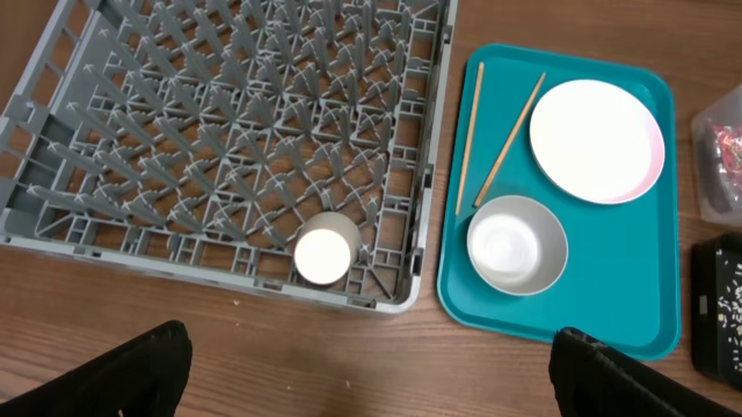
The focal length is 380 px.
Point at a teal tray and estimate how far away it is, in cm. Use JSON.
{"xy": [615, 295], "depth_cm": 47.8}
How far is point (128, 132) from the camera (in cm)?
50.8
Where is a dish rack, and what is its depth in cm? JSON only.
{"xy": [212, 119], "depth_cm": 51.5}
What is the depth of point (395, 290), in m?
0.458
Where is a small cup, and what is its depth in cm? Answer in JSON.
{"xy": [516, 238], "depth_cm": 48.7}
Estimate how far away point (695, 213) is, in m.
0.512
